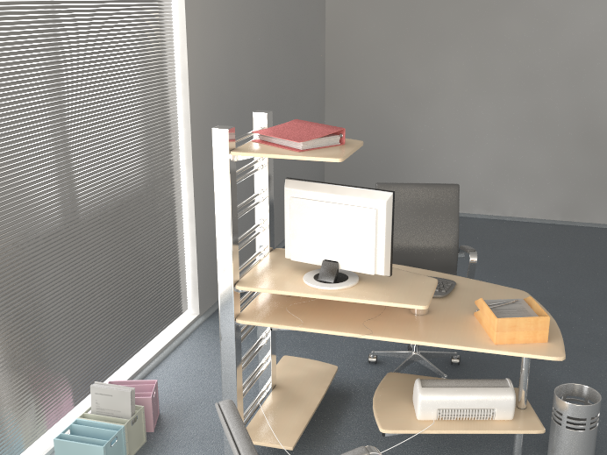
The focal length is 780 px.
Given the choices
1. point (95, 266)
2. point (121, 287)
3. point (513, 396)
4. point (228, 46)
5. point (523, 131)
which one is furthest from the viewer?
point (523, 131)

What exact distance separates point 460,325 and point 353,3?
480 centimetres

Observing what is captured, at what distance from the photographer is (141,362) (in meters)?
4.52

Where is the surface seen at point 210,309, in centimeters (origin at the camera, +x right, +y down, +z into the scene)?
(-63, 56, 532)

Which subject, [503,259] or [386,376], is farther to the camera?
[503,259]

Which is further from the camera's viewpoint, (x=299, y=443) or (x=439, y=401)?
(x=299, y=443)

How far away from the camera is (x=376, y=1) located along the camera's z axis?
7.32 meters

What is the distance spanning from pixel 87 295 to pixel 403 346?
6.34 feet

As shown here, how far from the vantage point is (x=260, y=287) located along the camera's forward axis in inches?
131

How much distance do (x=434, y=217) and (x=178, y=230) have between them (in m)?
1.62

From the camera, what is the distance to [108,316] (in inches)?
166

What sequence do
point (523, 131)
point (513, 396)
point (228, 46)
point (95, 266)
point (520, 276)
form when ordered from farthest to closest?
point (523, 131) > point (520, 276) > point (228, 46) > point (95, 266) > point (513, 396)

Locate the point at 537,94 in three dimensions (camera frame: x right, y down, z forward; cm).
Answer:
(216, -123, 712)

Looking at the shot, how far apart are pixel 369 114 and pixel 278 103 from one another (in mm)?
1526

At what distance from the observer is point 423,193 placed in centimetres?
447

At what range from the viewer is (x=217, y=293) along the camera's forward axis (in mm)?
5456

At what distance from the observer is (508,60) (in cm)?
712

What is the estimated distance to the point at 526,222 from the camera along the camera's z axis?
743cm

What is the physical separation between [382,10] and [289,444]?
494cm

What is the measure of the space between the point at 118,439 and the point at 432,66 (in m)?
4.97

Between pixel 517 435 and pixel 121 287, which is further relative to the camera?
pixel 121 287

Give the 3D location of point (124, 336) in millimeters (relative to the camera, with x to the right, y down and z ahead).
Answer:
(-998, 607, 4386)

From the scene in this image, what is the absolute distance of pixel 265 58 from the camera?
19.7ft
